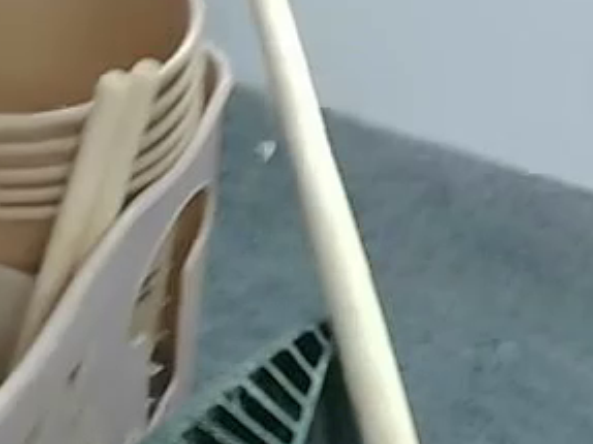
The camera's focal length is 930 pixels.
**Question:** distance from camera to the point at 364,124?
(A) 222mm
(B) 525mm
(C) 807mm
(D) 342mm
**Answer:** B

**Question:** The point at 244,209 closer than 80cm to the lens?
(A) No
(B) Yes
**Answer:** B

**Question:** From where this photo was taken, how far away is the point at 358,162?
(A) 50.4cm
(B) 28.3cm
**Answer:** A

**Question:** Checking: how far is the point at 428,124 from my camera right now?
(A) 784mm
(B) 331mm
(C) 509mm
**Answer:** C

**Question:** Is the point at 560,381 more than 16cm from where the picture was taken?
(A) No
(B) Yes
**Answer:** B

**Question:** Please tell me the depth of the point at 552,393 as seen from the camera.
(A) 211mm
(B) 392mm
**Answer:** B

